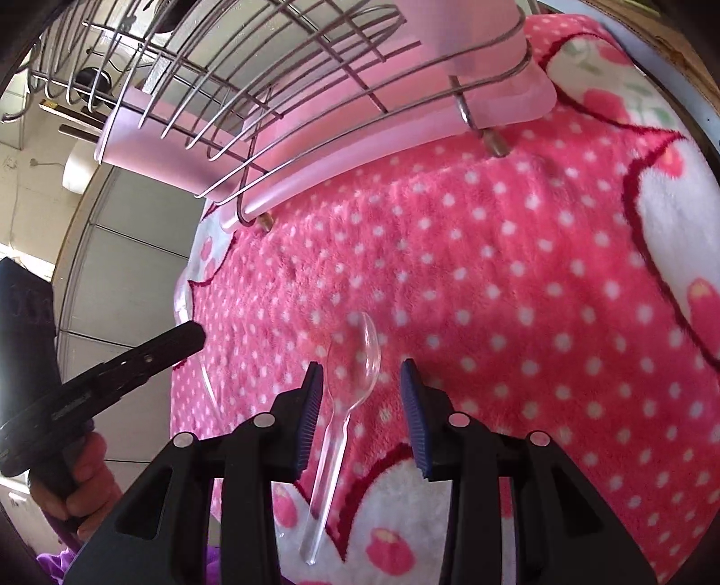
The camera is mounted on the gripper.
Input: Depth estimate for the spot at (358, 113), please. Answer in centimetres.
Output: around 13.3 centimetres
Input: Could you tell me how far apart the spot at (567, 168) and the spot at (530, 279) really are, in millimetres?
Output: around 65 millimetres
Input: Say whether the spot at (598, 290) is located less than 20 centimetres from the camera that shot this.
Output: yep
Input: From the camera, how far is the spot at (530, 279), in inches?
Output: around 4.1 inches
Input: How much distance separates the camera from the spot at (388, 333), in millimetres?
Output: around 137 millimetres
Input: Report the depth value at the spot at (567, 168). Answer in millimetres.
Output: around 99 millimetres
